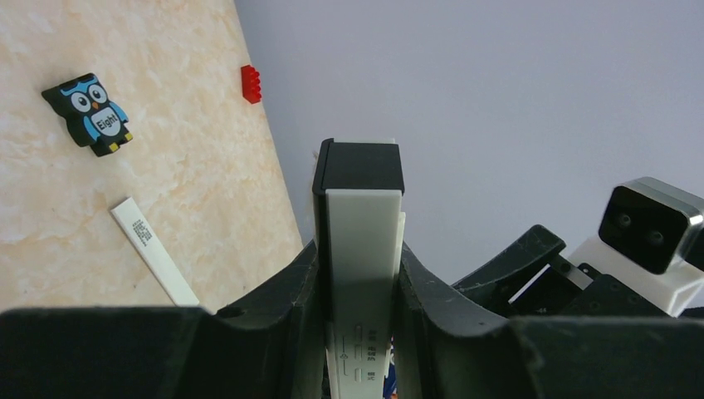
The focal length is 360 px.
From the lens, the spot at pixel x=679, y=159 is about 66.5 cm away.
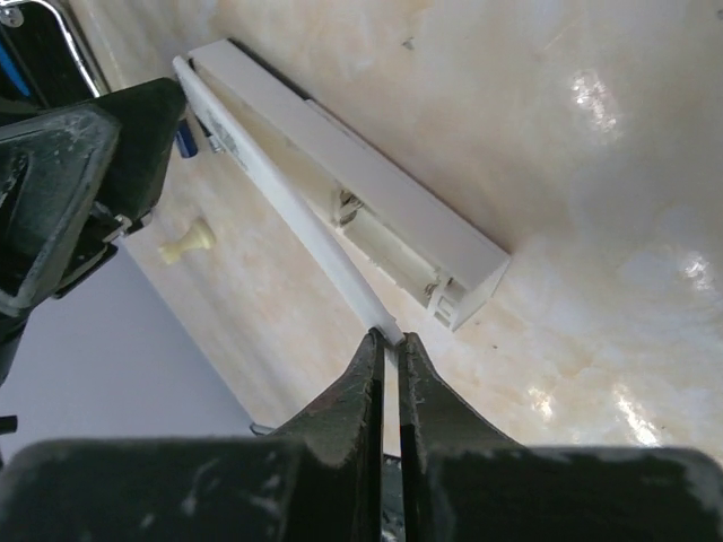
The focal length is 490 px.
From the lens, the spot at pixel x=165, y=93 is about 23.5 cm away.
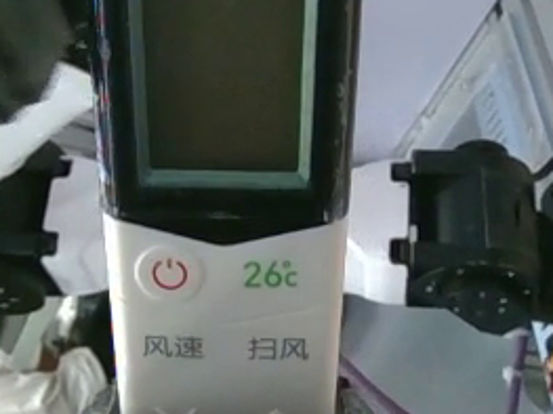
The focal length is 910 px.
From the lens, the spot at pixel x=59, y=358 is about 259.7 cm away.
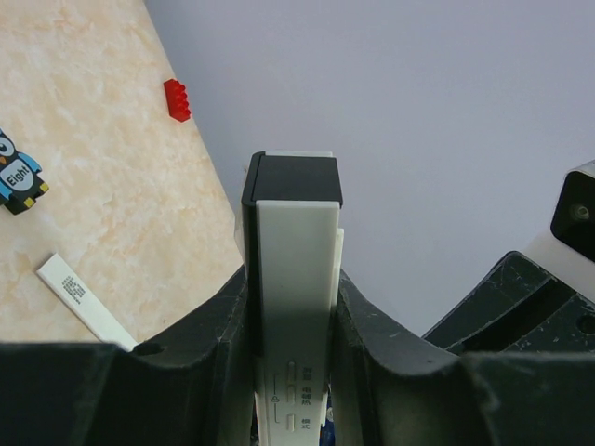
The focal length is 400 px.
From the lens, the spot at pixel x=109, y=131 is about 50.7 cm away.
